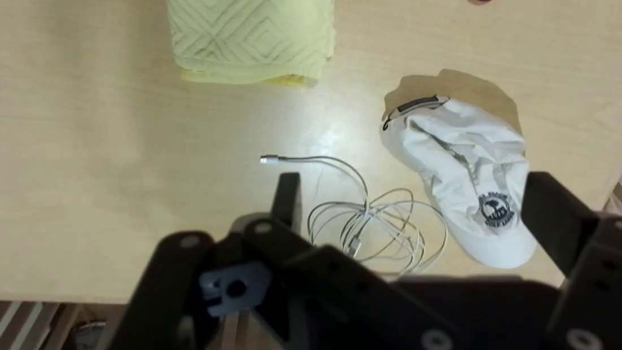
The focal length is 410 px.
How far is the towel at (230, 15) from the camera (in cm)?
41.2
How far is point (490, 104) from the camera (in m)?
0.499
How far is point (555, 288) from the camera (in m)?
0.095
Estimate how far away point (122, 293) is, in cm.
61.2
